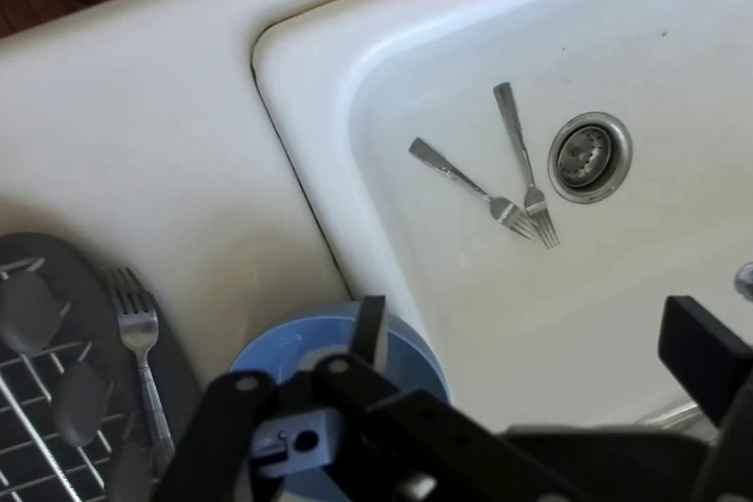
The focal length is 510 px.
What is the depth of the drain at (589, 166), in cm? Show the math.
Physical size ≈ 11.0 cm
Edge pixels: (589, 113), (589, 203)
Apparent size = 203 − 113 = 90 px
Distance from the camera = focal length × physical size ÷ apparent size = 510 × 11.0 ÷ 90 = 62.3 cm
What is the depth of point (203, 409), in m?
0.100
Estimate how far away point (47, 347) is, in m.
0.345
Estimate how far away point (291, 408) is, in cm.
11.1
